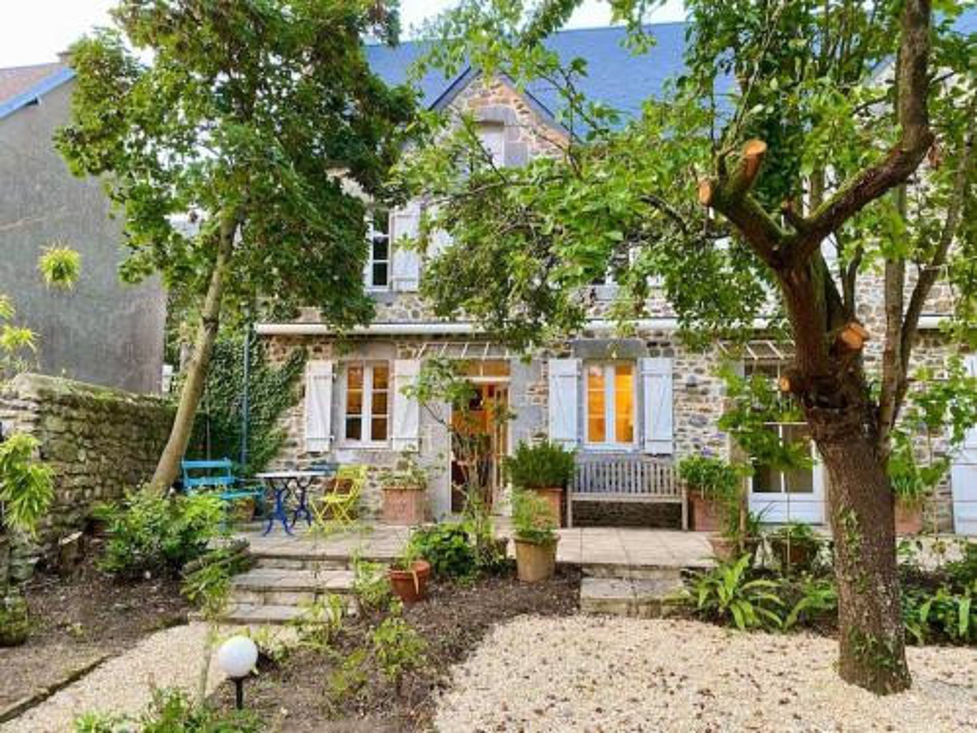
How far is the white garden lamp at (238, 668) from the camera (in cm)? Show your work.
Endpoints: (218, 648), (242, 707)
Physical span ≈ 28.2 cm
Apparent span = √((242 - 218)² + (707 - 648)²) = 64 px
Focal length ≈ 660 px
Depth = focal length × physical span / apparent span = 660 × 28.2 / 64 = 290.8 cm
